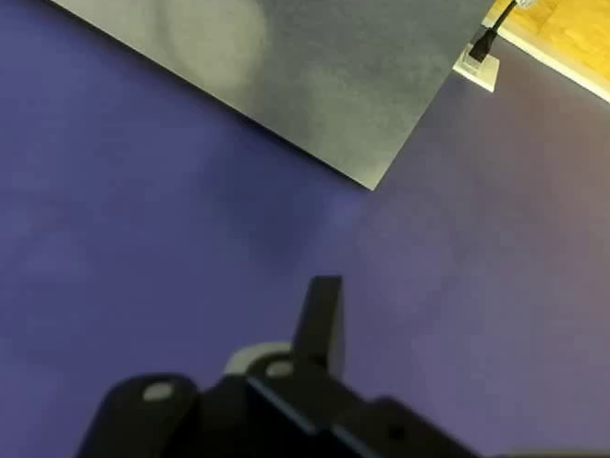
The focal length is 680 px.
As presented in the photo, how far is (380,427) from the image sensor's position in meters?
0.092

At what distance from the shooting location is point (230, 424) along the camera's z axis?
11.4 cm

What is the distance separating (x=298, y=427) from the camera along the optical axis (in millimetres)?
102

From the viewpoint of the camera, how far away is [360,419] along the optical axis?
0.310 feet

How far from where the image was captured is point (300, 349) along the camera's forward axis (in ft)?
0.413

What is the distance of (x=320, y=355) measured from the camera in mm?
125
